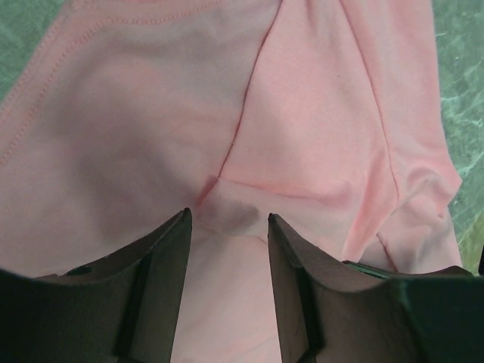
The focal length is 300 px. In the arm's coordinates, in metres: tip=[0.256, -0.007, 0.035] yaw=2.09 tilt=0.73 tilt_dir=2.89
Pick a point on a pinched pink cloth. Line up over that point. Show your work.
Pinched pink cloth: pixel (237, 111)
Where the gripper would land: (207, 200)
Offset right in the picture ≈ 0.017 m
Offset up in the picture ≈ 0.050 m
Picture right, in the arm's axes = (cos(yaw), sin(yaw)) = (cos(2.09), sin(2.09)) = (-0.496, 0.868)
Picture up, in the arm's axes = (-sin(yaw), cos(yaw)) = (-0.868, -0.496)
Move = offset right · picture right + offset up · picture up = 0.017 · (-0.496, 0.868) + 0.050 · (-0.868, -0.496) = (-0.052, -0.010) m
New position = tip + move = (0.256, -0.007) + (-0.052, -0.010) = (0.204, -0.017) m
Length of the move = √((-0.052)² + (-0.010)²) = 0.053 m
Lined up before the move (within 0.02 m)? 0.053 ≥ 0.02, so no
